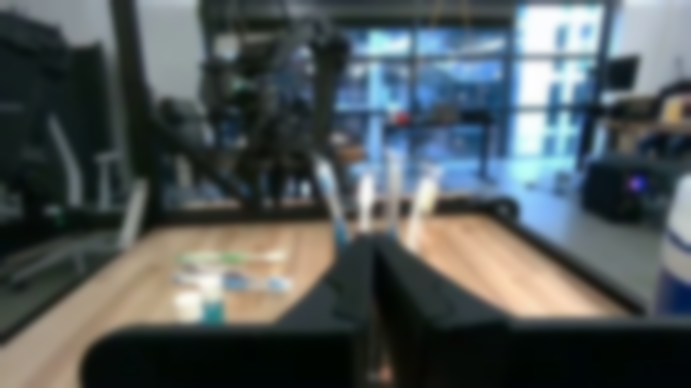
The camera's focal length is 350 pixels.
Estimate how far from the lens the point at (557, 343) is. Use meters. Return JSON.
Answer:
{"value_m": 0.03}
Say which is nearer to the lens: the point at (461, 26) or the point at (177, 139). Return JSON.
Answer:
{"value": "point at (177, 139)"}
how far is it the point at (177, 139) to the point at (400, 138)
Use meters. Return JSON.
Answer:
{"value_m": 3.75}
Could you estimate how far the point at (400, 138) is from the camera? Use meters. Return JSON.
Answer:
{"value_m": 4.28}
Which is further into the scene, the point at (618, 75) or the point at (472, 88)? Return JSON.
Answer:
{"value": "point at (472, 88)"}
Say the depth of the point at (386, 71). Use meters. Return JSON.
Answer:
{"value_m": 4.26}
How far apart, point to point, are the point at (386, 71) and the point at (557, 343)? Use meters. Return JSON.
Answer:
{"value_m": 4.50}
